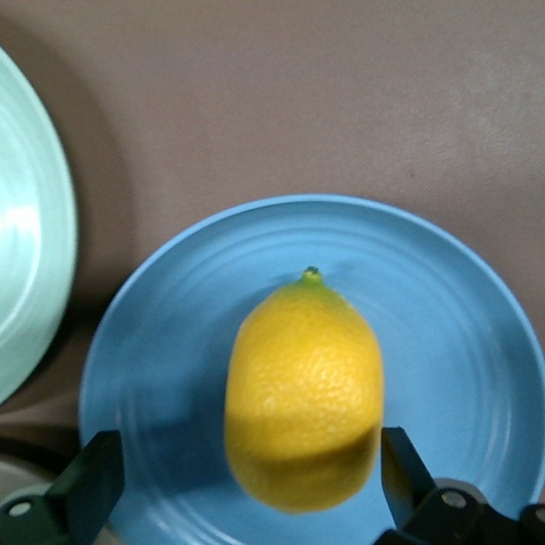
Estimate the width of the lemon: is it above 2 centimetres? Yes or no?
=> Yes.
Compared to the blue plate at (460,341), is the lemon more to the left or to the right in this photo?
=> Left.
